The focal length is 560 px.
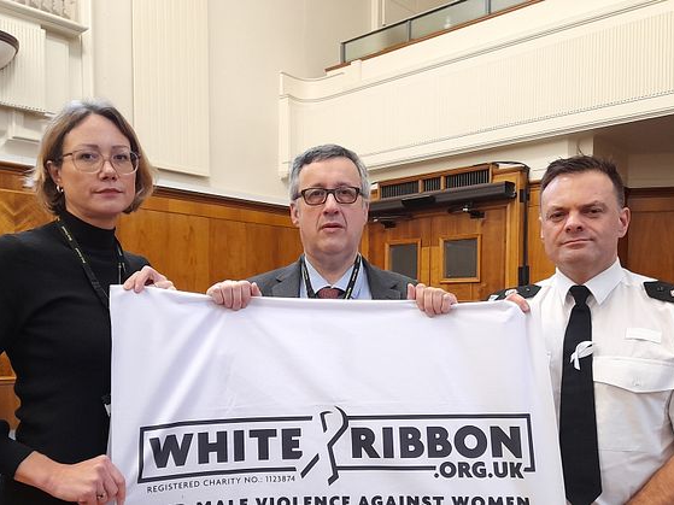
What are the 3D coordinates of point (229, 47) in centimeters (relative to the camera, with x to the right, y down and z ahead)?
(-154, -296, 807)

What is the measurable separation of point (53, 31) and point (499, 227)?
5646 millimetres

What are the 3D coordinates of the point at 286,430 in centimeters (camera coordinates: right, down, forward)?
(-13, 45, 140)

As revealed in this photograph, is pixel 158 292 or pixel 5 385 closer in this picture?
pixel 158 292

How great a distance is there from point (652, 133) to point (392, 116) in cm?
325

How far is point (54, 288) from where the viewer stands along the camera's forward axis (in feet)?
3.96

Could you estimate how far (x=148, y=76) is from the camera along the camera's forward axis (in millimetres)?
7019

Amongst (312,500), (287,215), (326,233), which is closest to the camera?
(312,500)

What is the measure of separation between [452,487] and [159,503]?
70cm

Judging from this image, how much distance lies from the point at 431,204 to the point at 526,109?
172 centimetres

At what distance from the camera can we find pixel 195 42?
7.50m

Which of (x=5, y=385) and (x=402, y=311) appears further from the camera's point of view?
(x=5, y=385)

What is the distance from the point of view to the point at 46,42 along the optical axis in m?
6.06

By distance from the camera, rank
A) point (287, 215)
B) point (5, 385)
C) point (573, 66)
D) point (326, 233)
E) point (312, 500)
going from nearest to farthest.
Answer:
1. point (312, 500)
2. point (326, 233)
3. point (5, 385)
4. point (573, 66)
5. point (287, 215)

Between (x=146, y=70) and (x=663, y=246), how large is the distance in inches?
284

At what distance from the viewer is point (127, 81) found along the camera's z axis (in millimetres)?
6895

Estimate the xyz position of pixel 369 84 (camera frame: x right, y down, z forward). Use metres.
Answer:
(0.47, -2.39, 7.95)

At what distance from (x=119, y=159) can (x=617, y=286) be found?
1.35 m

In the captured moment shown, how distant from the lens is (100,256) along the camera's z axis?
1.33 metres

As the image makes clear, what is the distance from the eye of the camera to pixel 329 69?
859 centimetres

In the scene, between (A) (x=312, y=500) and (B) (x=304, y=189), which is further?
(B) (x=304, y=189)

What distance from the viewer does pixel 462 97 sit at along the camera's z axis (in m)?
7.10

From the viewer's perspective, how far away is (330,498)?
1367 millimetres
